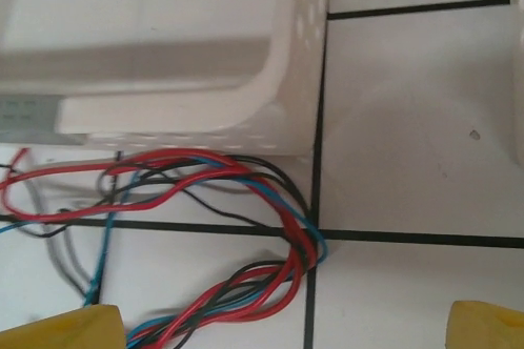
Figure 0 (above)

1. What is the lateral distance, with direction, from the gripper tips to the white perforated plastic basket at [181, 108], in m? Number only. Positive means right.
-0.026
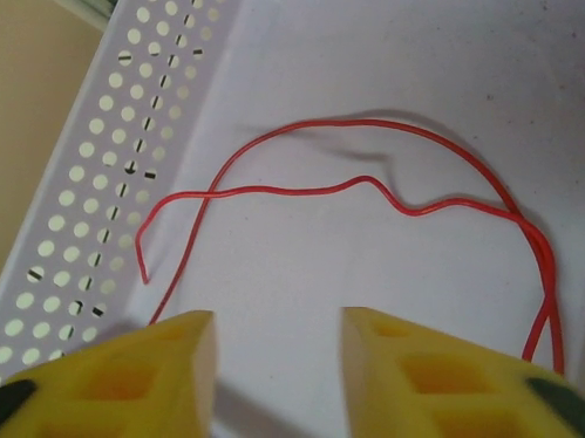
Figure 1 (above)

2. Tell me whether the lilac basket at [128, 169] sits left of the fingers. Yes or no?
yes
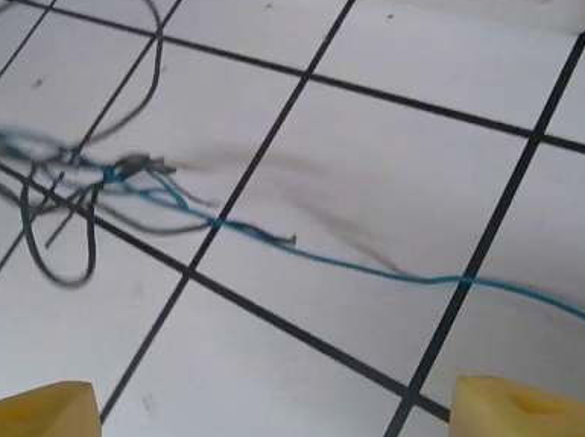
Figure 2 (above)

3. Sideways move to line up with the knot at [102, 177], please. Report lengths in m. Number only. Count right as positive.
-0.079
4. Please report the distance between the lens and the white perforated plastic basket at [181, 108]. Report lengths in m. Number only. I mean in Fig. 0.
0.106
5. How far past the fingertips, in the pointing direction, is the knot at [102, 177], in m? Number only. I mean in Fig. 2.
0.194
